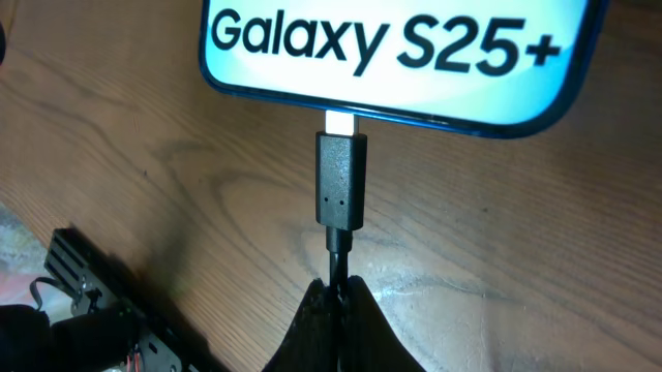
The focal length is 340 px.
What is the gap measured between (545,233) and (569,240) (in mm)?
14

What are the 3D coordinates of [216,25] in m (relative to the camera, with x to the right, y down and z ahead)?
(-0.025, -0.036, 0.075)

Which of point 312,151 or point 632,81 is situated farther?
point 312,151

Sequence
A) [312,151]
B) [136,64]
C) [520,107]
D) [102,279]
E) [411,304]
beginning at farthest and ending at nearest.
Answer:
1. [136,64]
2. [102,279]
3. [312,151]
4. [411,304]
5. [520,107]

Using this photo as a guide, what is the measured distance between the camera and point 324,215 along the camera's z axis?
9.1 centimetres

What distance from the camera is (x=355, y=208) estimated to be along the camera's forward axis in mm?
87

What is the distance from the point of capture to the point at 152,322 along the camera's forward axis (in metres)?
0.367

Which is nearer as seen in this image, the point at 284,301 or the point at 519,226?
the point at 519,226

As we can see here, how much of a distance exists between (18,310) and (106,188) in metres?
0.194

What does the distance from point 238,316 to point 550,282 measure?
0.275m

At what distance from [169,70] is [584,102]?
1.356 feet

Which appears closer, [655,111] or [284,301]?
[655,111]

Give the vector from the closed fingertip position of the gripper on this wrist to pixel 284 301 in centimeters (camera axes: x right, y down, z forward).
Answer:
(-4.0, 7.5, 21.9)

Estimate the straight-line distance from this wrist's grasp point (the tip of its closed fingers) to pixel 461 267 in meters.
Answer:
0.181

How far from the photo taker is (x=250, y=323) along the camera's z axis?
0.331 metres

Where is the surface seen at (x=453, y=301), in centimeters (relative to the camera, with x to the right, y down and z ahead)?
(9.3, 8.6, 24.6)

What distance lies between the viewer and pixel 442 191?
0.254 m

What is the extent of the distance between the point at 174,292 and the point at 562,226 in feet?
1.253

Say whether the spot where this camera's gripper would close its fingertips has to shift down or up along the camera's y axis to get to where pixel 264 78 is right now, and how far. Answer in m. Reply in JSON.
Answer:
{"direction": "up", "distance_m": 0.058}

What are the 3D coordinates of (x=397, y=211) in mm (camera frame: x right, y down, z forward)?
(56, 21, 269)

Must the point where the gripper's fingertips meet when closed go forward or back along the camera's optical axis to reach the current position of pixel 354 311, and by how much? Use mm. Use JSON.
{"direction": "back", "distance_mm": 21}

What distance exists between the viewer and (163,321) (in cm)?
37.8

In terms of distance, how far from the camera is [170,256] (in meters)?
0.389

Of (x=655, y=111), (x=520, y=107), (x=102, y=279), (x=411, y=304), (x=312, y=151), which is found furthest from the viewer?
(x=102, y=279)

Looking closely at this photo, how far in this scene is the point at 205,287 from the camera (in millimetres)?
362

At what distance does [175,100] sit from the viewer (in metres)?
0.397

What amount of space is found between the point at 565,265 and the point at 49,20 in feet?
2.514
